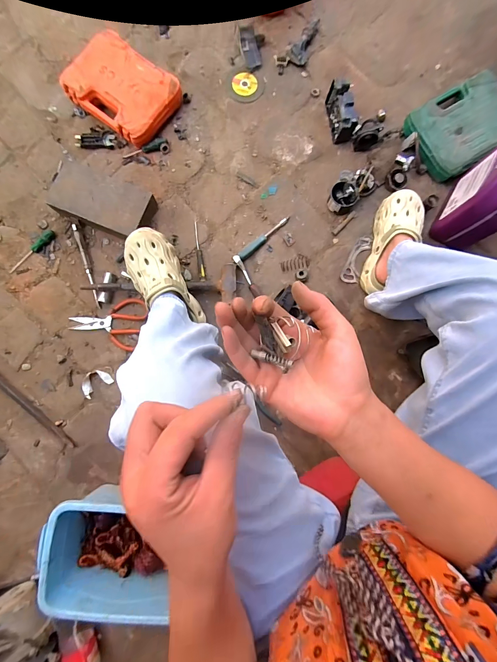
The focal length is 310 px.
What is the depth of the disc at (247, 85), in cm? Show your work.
Edge pixels: (230, 87), (263, 87)
Actual span across the view ≈ 8.6 cm
Span in the image = 263 − 230 = 33 px
Depth = focal length × actual span / span in the image = 310 × 8.6 / 33 = 80.8 cm
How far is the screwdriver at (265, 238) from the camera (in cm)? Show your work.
Edge pixels: (240, 258), (288, 217)
Actual span across the view ≈ 15.8 cm
Span in the image = √((288 − 240)² + (258 − 217)²) = 63 px
Depth = focal length × actual span / span in the image = 310 × 15.8 / 63 = 77.7 cm
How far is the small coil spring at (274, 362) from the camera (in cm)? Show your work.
Edge pixels: (250, 352), (290, 367)
Actual span across the view ≈ 3.5 cm
Span in the image = √((290 − 250)² + (367 − 352)²) = 43 px
Depth = focal length × actual span / span in the image = 310 × 3.5 / 43 = 25.2 cm
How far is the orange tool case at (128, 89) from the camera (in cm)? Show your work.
Edge pixels: (77, 55), (167, 122)
Actual span across the view ≈ 27.7 cm
Span in the image = √((167 − 77)² + (122 − 55)²) = 112 px
Depth = focal length × actual span / span in the image = 310 × 27.7 / 112 = 76.7 cm
